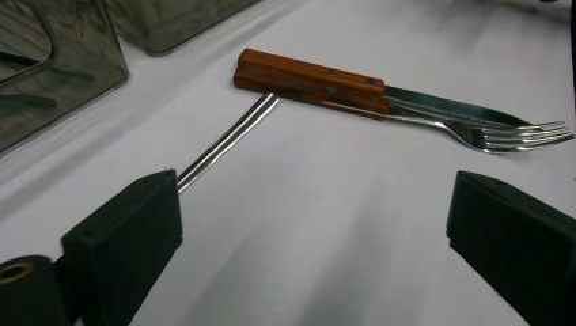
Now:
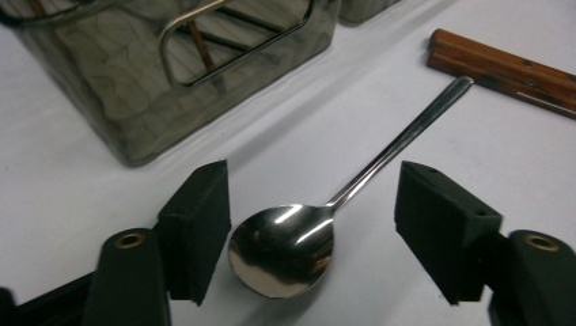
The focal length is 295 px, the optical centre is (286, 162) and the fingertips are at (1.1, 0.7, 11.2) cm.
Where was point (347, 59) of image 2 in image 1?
[147, 91]
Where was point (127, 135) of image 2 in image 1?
out of view
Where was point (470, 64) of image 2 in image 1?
[274, 80]
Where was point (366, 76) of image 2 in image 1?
[164, 107]
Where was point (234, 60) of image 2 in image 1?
out of view
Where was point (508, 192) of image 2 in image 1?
[305, 206]
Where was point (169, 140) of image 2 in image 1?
out of view
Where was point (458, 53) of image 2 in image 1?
[262, 71]
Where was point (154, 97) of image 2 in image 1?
out of view
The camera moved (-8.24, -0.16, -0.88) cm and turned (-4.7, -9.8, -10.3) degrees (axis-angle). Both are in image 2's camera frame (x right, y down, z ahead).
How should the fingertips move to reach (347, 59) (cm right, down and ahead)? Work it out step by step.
Match in image 1: (147, 91)
Lens distortion: small
Corrected for the turn = (147, 91) rotated by (4.7, 9.8, 10.3) degrees = (218, 51)
Parallax in x = 218 - 347 = -129 px
Pixels from centre = 218 - 286 = -68 px
Depth = (focal length * move right - pixels from centre * move ahead) / parallax = (295 * (-8.24) - (-68) * (-0.88)) / (-129) = (-2430.8 - 59.84) / (-129) = -2490.64 / (-129) = 19.3 cm
Right of the camera = (x - centre x) * depth / focal length = (347 - 286) * 19.3 / 295 = 4.0 cm
Down from the camera = (y - centre y) * depth / focal length = (59 - 162) * 19.3 / 295 = -6.7 cm
From the fingertips = (right, down, depth) - fingertips = (4.0, -6.7, 19.3) - (1.1, 0.7, 11.2) = (2.9, -7.4, 8.1) cm
Would closing now pinch that exact spot? no
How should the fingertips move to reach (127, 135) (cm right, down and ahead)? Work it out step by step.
Match in image 1: out of view, so can't triangulate
Estimated depth ≈ 12.2 cm
Right of the camera = (x - centre x) * depth / focal length = (127 - 286) * 12.2 / 295 = -6.6 cm
Down from the camera = (y - centre y) * depth / focal length = (135 - 162) * 12.2 / 295 = -1.1 cm
From the fingertips = (right, down, depth) - fingertips = (-6.6, -1.1, 12.2) - (1.1, 0.7, 11.2) = (-7.7, -1.8, 1.0) cm
Would closing now pinch that exact spot? no
